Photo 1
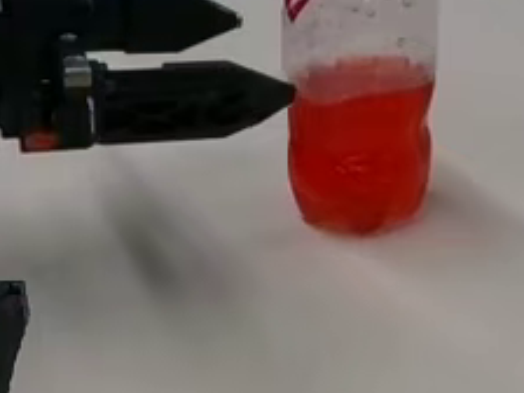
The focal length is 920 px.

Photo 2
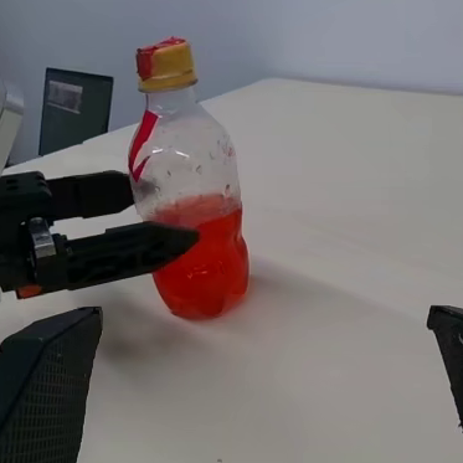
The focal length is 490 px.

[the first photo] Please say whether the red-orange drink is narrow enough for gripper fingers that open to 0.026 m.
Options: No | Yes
No
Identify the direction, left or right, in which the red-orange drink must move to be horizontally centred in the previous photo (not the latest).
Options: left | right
left
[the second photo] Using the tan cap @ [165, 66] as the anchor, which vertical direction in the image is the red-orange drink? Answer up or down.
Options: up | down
down
